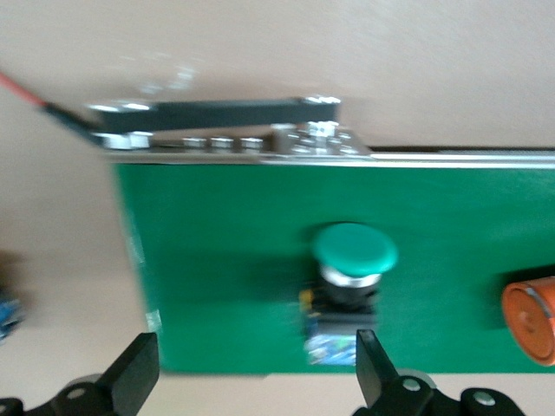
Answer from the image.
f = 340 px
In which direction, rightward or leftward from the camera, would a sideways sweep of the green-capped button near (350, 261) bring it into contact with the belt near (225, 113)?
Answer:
leftward
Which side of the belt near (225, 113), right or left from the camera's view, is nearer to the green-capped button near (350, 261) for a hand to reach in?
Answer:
right
